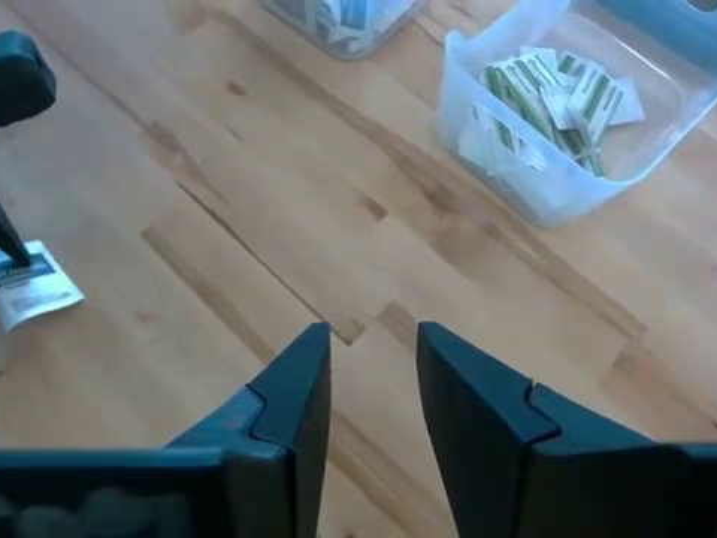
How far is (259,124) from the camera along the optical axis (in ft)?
1.170

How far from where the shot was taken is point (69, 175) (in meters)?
0.334

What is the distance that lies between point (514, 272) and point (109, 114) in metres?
0.314

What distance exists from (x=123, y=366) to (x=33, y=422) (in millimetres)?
59

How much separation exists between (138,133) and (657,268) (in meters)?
0.378

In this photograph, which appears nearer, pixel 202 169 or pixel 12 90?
pixel 12 90

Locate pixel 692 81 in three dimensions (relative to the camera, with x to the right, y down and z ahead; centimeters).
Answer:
(25.7, -14.5, 38.1)

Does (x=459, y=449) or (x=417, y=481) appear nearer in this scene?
(x=459, y=449)

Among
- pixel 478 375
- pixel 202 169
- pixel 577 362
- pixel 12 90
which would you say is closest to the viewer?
pixel 478 375

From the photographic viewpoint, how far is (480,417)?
7.5cm

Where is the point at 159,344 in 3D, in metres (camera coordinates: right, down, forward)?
(-0.125, 0.047, 0.299)

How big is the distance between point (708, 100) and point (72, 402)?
0.486 meters

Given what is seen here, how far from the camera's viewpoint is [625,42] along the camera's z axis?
0.395m

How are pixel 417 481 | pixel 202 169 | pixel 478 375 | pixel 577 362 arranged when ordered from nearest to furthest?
1. pixel 478 375
2. pixel 417 481
3. pixel 577 362
4. pixel 202 169

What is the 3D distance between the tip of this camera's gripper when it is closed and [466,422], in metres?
0.032

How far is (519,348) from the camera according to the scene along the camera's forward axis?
0.311 m

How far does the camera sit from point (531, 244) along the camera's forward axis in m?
0.336

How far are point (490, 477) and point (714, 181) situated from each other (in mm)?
385

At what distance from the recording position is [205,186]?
33.8cm

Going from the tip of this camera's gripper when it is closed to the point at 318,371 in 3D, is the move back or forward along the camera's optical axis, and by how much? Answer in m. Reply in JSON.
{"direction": "back", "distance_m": 0.028}

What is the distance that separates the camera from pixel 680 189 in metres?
0.356

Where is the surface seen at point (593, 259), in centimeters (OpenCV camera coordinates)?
(15.9, -0.7, 33.4)

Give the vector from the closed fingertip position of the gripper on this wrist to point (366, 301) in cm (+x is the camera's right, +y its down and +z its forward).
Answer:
(-0.1, 0.3, 20.6)

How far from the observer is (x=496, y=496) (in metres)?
0.071

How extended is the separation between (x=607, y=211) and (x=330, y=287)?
0.662 ft

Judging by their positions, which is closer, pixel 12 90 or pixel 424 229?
pixel 12 90

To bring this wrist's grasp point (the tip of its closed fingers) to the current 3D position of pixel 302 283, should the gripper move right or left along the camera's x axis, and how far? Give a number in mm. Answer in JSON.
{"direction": "left", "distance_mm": 43}
